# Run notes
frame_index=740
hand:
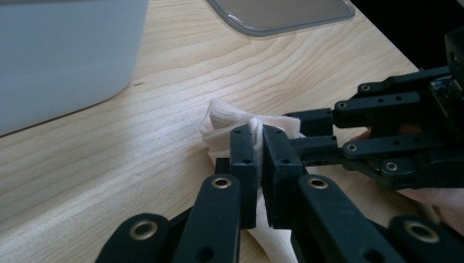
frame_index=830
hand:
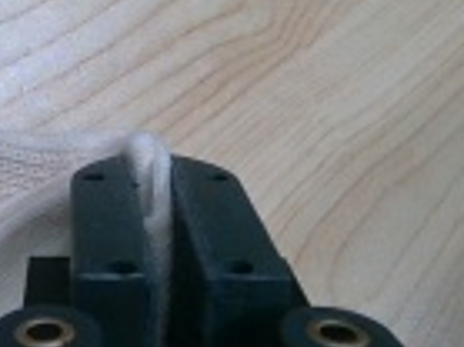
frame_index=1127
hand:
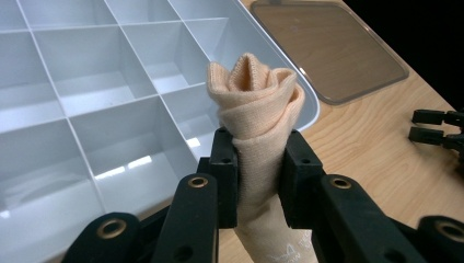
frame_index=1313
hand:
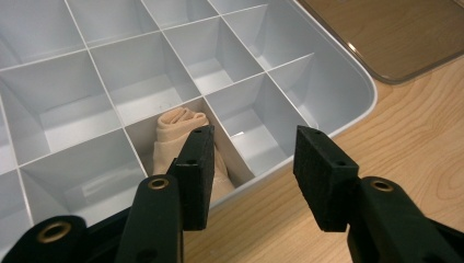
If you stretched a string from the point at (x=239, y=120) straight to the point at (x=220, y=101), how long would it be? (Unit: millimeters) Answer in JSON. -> {"answer_mm": 45}
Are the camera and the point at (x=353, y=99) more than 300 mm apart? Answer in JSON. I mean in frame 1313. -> {"answer": false}
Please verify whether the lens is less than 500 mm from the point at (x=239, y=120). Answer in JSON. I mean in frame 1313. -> {"answer": true}
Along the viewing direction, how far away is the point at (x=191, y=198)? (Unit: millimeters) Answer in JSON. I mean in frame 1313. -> {"answer_mm": 75}
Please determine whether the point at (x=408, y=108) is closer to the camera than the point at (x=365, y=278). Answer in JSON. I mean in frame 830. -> {"answer": false}
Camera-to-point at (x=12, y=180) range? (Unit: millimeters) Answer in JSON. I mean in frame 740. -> {"answer_mm": 107}
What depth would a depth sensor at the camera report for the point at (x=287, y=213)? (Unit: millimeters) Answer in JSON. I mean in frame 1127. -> {"answer_mm": 83}
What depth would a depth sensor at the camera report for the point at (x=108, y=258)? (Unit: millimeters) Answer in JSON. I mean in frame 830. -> {"answer_mm": 78}
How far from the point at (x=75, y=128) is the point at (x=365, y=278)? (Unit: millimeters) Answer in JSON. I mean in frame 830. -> {"answer_mm": 70}
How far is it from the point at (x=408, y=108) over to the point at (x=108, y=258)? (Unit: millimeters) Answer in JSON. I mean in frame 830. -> {"answer_mm": 135}
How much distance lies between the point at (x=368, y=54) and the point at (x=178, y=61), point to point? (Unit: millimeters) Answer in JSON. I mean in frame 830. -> {"answer_mm": 57}
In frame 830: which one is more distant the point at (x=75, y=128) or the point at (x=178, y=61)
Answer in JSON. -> {"answer": "point at (x=178, y=61)"}
